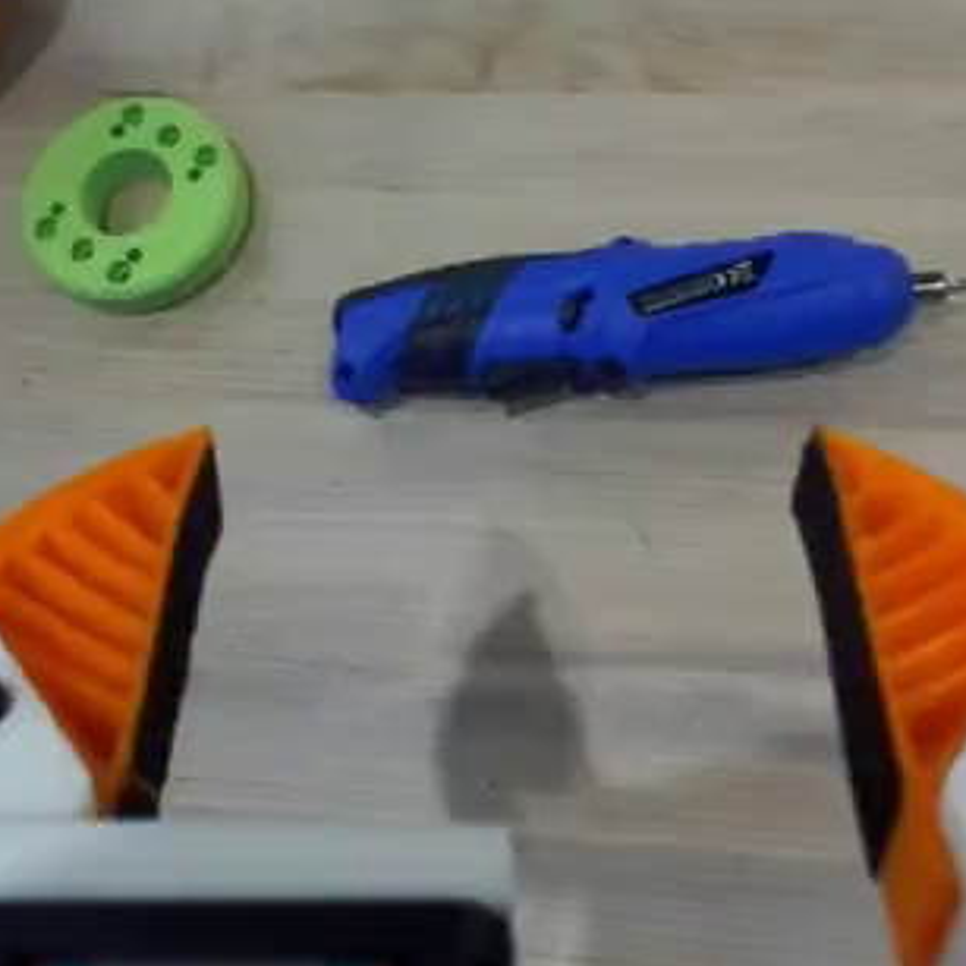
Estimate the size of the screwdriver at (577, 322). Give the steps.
Actual size ≈ 22.5 cm
Edges: (330, 356), (942, 273)
Apparent size = √((942 − 330)² + (356 − 273)²) = 618 px
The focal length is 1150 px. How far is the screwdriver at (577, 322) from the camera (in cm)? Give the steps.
Distance = focal length × actual size ÷ apparent size = 1150 × 22.5 ÷ 618 = 41.9 cm
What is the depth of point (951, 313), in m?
0.42
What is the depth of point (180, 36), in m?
0.50
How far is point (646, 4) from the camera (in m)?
0.48
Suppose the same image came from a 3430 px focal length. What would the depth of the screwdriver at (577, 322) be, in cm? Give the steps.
Distance = focal length × actual size ÷ apparent size = 3430 × 22.5 ÷ 618 = 124.9 cm
